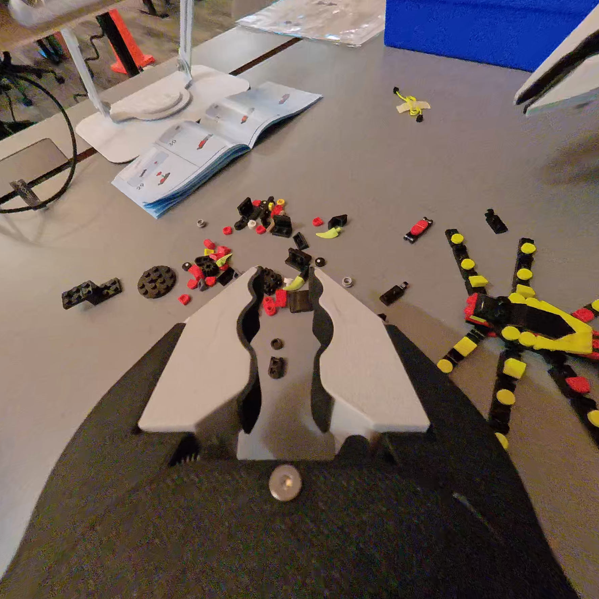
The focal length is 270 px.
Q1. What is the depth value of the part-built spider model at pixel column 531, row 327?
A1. 15.6 centimeters

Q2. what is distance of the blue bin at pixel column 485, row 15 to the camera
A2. 31.4 centimeters

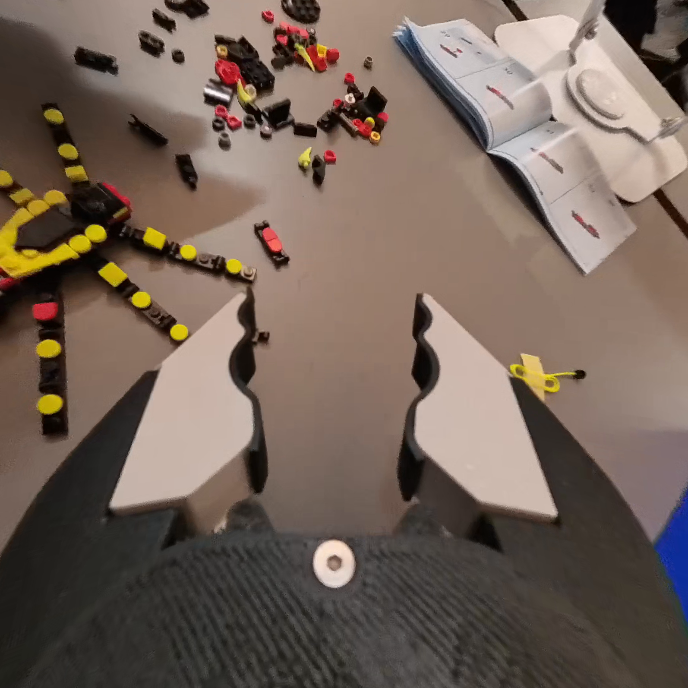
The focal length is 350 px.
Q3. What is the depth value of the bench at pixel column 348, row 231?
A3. 22.4 centimeters

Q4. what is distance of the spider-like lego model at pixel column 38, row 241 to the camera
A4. 14.4 centimeters

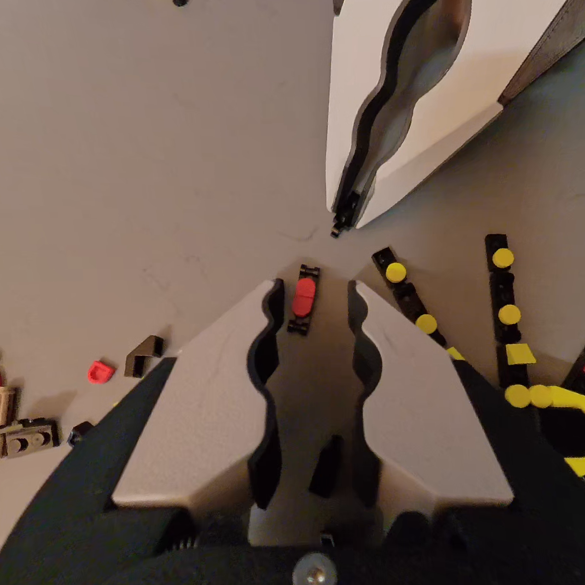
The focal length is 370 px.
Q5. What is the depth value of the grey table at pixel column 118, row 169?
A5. 17.5 centimeters

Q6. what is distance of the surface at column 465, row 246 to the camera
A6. 15.8 centimeters

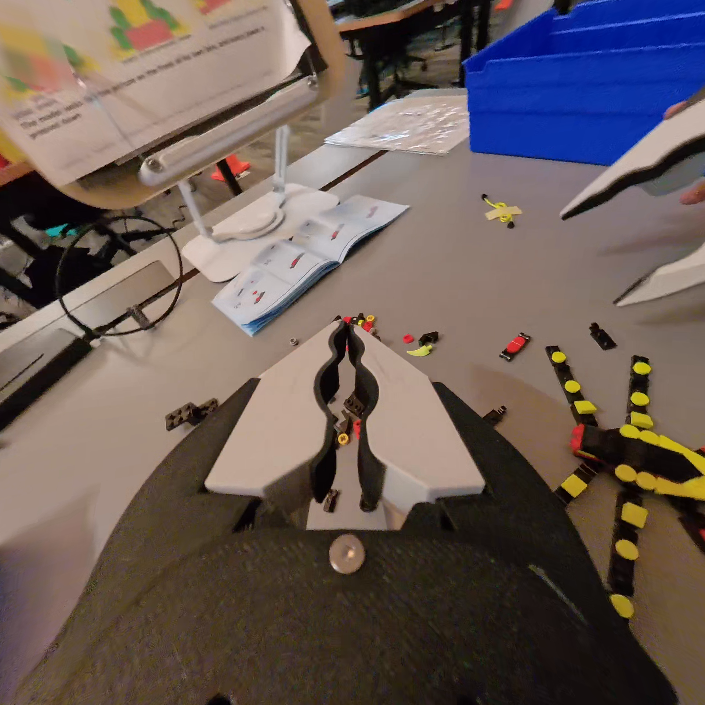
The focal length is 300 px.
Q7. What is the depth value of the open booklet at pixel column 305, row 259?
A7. 34.6 centimeters

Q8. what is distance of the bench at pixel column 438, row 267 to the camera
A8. 30.8 centimeters

